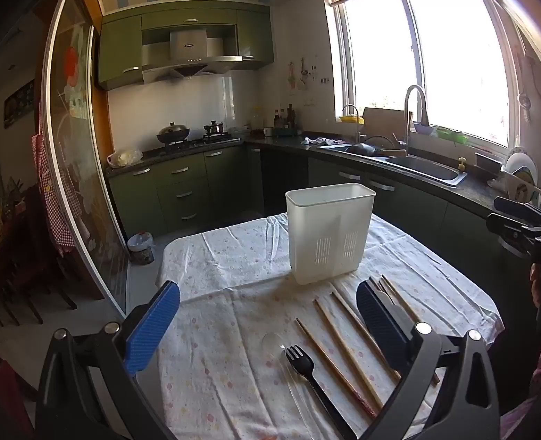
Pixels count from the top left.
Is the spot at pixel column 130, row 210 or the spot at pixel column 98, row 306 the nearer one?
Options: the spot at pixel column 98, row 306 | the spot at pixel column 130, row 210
the spot at pixel column 98, row 306
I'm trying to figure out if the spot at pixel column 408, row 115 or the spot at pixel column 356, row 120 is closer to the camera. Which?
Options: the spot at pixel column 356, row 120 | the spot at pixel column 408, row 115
the spot at pixel column 408, row 115
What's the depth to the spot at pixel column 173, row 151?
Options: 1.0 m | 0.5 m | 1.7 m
1.7 m
